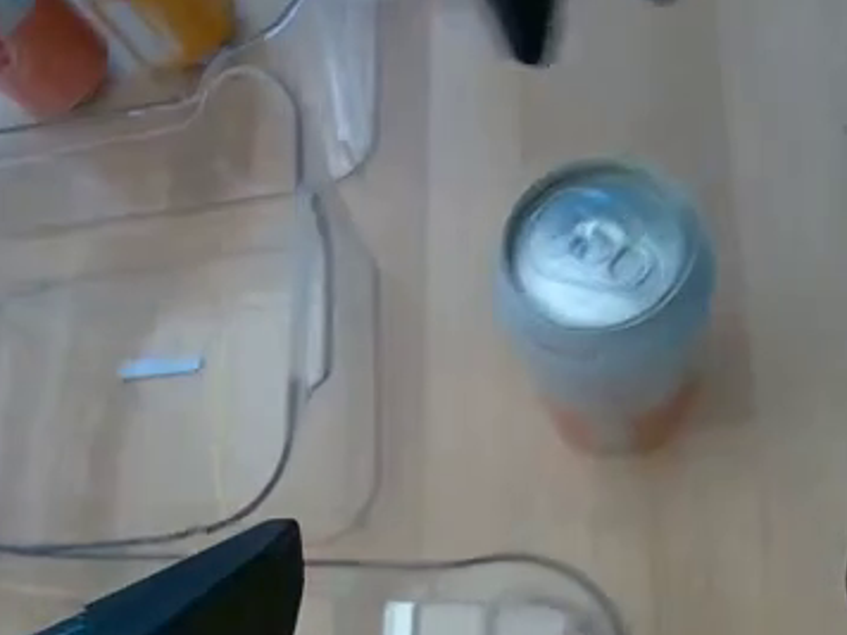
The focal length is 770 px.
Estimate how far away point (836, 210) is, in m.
0.334
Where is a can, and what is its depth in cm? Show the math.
Location: (607, 260)
Endpoints: (498, 295), (706, 319)
Span in the image = √((706 − 498)² + (319 − 295)²) = 209 px
Real span ≈ 6.0 cm
Depth = focal length × real span / span in the image = 770 × 6.0 / 209 = 22.1 cm
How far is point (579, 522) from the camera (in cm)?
31.8
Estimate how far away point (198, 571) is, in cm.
8.7
